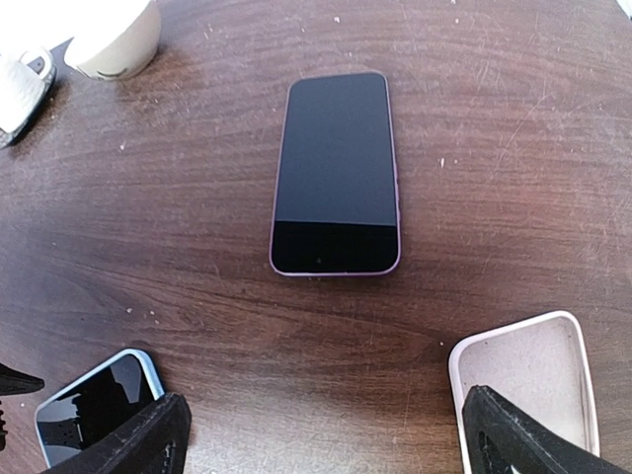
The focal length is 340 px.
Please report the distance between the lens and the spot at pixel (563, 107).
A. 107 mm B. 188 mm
B. 188 mm
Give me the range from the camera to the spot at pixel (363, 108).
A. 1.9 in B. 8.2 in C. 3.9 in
B. 8.2 in
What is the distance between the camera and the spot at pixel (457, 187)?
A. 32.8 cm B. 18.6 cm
B. 18.6 cm
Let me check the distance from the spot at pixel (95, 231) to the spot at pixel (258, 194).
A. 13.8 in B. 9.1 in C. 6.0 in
C. 6.0 in
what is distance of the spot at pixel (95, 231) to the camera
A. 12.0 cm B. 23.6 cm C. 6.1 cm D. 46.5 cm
B. 23.6 cm
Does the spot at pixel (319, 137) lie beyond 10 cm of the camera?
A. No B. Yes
B. Yes
